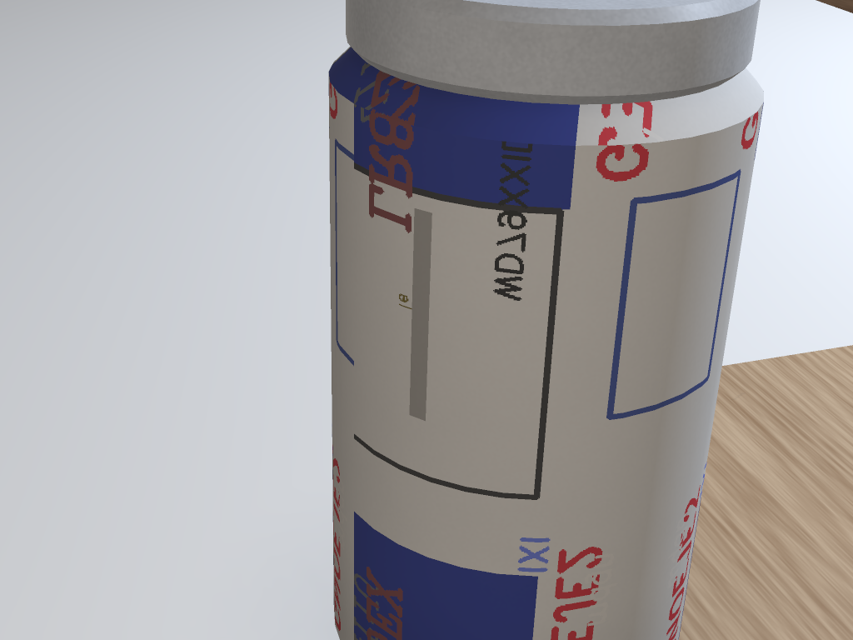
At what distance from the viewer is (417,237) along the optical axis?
0.20m

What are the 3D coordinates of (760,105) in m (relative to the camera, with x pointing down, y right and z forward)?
(-0.038, 0.058, 0.210)

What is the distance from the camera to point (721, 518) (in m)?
0.32

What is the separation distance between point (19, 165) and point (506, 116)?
16.51 inches

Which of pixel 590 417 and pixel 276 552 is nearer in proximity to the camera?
pixel 590 417

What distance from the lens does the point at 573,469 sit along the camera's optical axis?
216mm

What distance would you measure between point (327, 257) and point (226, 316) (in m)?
0.06

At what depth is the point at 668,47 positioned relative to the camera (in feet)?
0.62

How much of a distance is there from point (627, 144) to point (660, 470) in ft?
0.22

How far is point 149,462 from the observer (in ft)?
1.12

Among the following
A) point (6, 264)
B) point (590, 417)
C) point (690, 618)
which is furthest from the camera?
point (6, 264)

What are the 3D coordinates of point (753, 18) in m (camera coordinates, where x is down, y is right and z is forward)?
(-0.051, 0.055, 0.202)

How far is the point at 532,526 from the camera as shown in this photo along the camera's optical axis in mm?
221

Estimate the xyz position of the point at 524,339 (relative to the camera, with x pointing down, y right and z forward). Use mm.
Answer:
(3, 17, 204)

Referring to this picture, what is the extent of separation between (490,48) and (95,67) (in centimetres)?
57.0

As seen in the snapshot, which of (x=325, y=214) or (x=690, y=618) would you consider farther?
(x=325, y=214)

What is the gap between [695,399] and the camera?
0.23 meters

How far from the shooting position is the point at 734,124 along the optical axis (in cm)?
20.0

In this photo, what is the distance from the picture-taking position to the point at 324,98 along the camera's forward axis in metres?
0.66

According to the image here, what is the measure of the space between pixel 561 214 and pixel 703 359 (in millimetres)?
47

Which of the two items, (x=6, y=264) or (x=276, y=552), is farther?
(x=6, y=264)

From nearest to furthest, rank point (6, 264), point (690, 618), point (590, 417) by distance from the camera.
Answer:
point (590, 417) → point (690, 618) → point (6, 264)
